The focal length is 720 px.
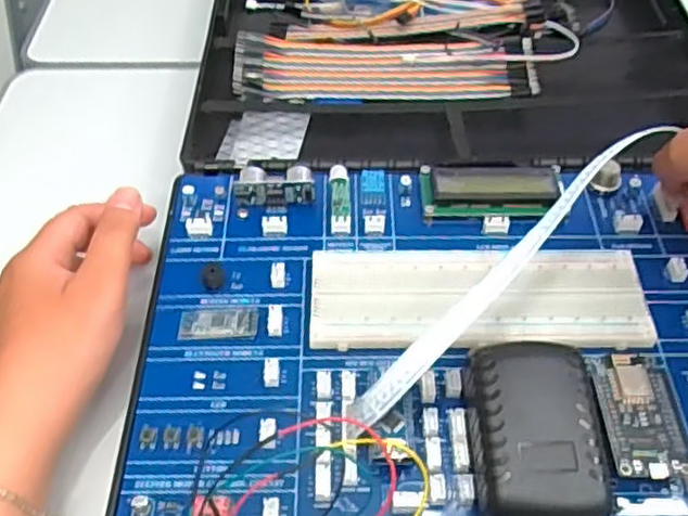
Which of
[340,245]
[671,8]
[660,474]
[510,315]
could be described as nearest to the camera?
[660,474]

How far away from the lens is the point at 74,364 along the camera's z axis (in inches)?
12.57

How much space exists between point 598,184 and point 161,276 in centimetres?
24.7

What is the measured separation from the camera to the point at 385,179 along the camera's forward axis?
41.0cm

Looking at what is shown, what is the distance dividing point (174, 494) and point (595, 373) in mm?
193

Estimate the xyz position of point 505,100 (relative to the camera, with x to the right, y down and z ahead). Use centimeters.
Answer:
(11.1, -10.9, 49.5)

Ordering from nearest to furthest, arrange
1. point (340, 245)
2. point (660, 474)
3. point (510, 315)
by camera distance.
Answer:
point (660, 474)
point (510, 315)
point (340, 245)

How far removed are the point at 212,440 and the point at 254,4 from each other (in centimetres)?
38.9

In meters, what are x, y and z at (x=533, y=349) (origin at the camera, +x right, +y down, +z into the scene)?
(0.081, 0.039, 0.307)

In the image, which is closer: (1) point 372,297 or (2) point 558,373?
(2) point 558,373

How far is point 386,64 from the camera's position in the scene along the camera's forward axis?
50.9 cm

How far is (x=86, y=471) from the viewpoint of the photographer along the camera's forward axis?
1.159 feet

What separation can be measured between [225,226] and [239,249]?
0.062 feet

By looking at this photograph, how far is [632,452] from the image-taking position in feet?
0.982

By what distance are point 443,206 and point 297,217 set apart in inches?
3.16

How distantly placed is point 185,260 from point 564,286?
196 mm

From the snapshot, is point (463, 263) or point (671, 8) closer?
point (463, 263)

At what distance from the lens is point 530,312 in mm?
349

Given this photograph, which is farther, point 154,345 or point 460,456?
point 154,345

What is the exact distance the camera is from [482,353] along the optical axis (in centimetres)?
30.8

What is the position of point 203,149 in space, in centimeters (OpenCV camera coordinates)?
(-9.3, -7.2, 47.3)

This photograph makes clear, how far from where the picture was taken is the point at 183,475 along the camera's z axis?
0.311m

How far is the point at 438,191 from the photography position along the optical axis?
395mm
